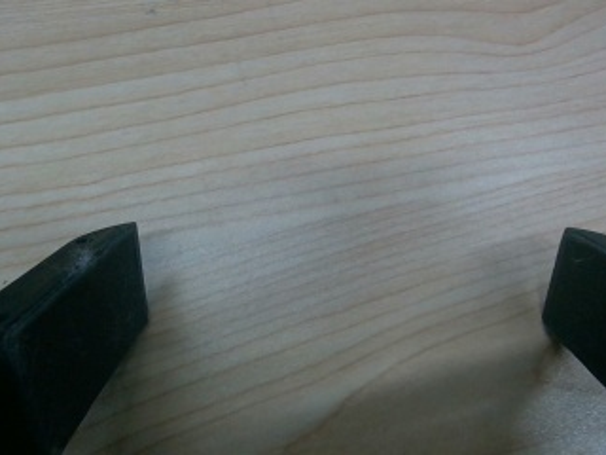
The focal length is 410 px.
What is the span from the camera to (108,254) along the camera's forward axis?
74mm

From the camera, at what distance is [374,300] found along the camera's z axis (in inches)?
4.13

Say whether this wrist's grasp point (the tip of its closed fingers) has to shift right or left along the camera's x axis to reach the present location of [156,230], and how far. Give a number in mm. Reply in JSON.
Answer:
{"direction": "left", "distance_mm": 51}

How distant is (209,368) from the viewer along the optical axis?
3.88 inches

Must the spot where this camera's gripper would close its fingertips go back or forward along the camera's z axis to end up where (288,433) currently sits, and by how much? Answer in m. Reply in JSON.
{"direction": "back", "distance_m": 0.020}

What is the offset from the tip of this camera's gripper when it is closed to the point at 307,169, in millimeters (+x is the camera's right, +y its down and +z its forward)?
(-9, -24, 7)

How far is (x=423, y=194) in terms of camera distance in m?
0.12

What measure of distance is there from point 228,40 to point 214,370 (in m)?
0.11

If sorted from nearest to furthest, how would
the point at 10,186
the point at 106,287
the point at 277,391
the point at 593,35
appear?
the point at 106,287 < the point at 277,391 < the point at 10,186 < the point at 593,35

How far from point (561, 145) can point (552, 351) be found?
6.3 centimetres

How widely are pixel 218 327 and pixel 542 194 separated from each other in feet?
0.32

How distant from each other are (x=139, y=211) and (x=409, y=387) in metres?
0.09

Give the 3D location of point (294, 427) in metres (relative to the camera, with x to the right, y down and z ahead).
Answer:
(-0.002, 0.046, 0.093)

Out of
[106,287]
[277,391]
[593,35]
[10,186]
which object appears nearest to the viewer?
[106,287]

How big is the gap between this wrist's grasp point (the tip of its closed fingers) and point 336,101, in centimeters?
5.0

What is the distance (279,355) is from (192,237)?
39 millimetres

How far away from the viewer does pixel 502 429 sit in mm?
93

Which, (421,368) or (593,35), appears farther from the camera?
(593,35)

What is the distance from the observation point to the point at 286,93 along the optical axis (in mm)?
131

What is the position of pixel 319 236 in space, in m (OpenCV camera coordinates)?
(0.004, 0.002, 0.112)

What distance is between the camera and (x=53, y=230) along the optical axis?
0.370 feet

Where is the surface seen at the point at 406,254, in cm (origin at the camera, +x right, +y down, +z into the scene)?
(2.8, 0.7, 11.0)

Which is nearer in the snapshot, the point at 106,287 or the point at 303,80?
the point at 106,287

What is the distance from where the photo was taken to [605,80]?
5.23 inches

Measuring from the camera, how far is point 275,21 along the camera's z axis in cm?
14.4

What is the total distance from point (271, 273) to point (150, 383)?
39 millimetres

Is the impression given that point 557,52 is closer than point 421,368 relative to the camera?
No
